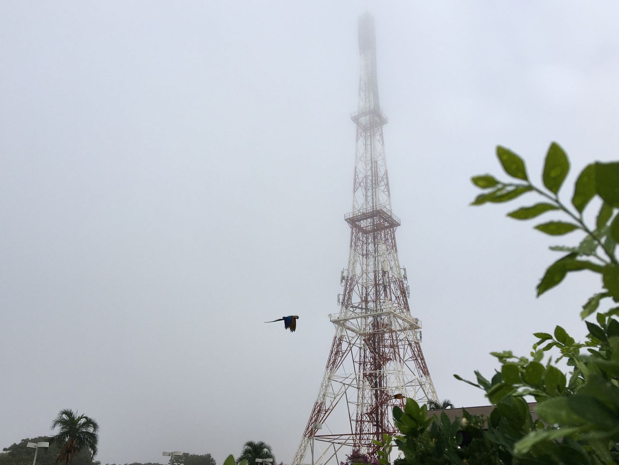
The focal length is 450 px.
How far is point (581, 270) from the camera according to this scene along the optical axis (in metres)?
0.70

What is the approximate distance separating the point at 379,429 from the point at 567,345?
85.4 feet

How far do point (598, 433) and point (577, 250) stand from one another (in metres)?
0.27

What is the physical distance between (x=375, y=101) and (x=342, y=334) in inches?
715

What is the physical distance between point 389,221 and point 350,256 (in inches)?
143

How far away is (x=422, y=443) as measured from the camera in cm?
148

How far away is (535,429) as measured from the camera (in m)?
1.28

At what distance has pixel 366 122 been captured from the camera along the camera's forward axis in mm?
35160

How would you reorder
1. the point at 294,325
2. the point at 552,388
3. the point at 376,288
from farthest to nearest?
the point at 376,288 > the point at 294,325 > the point at 552,388

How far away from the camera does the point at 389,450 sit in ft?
6.61

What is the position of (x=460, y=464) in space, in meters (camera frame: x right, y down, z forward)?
(0.45, 0.69, 1.36)

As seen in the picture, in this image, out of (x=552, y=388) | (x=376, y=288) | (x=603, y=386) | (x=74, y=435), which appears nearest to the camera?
(x=603, y=386)

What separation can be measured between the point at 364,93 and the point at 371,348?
19.8 meters

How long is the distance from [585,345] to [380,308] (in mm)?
27947

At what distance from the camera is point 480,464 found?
4.41 feet

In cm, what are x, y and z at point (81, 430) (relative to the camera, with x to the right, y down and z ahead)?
(-1285, 1112, 2501)

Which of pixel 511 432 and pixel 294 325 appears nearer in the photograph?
pixel 511 432

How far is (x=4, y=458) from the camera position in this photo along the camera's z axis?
124ft

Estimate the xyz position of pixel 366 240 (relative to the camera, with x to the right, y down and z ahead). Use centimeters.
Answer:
(394, 59, 3139)

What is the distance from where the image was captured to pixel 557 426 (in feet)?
4.28

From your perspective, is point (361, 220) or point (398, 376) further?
point (361, 220)

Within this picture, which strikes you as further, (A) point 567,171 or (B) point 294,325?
(B) point 294,325

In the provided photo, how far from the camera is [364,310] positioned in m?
29.3
